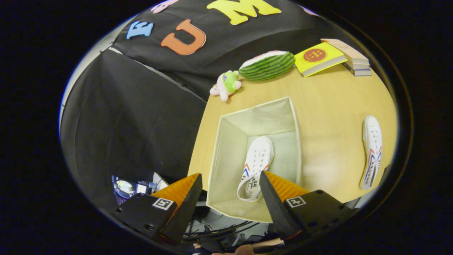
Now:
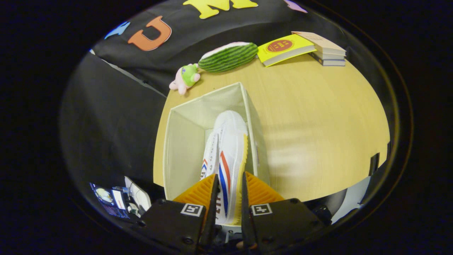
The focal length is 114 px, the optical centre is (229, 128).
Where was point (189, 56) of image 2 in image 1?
[227, 62]
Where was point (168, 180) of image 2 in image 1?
[213, 181]
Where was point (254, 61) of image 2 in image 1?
[292, 70]
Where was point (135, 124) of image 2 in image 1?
[172, 125]
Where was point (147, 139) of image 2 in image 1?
[183, 139]
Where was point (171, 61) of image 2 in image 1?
[209, 67]
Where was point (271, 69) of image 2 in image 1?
[309, 80]
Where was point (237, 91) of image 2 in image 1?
[286, 104]
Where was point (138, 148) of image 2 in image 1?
[173, 148]
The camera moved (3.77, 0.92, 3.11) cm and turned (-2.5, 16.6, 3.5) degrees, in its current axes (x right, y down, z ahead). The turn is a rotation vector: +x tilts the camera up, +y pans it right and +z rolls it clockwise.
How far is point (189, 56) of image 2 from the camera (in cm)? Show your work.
Same point in image 1: (227, 62)
Lens distortion: too large to triangulate
Estimated depth ≈ 55.4 cm
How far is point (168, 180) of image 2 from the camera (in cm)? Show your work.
Same point in image 1: (213, 181)
Lens distortion: too large to triangulate
Estimated depth ≈ 21.0 cm
